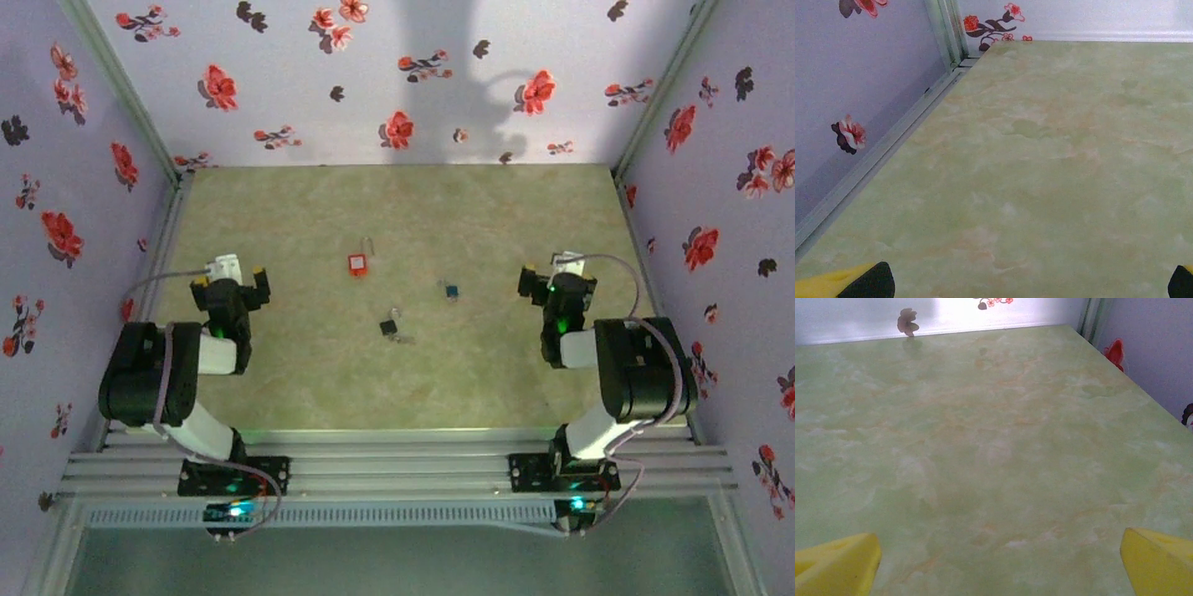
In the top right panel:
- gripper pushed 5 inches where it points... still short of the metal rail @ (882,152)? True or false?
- true
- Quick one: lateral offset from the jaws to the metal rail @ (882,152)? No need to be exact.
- 6 inches left
